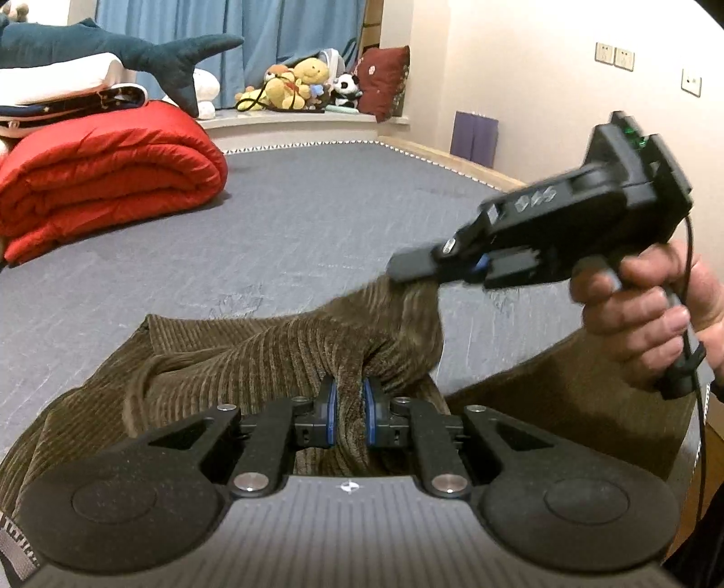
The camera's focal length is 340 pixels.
1. Now determine: the grey bed near (x=317, y=217) or point (x=575, y=138), which is farther from the camera? Answer in a sentence.
Point (x=575, y=138) lies farther out.
2. Range to the rolled red quilt near (x=104, y=177)? Tell me briefly.
0.514 m from the camera.
3. Where along the depth axis is point (x=343, y=71), counting from the camera? Tell me briefly.
Around 1.481 m.
4. point (x=254, y=247) further than 1 m from cam
No.
5. I'm trying to figure out if point (x=254, y=21) or point (x=254, y=260) is closer to the camera. Which? Tell me briefly.
Looks like point (x=254, y=260).
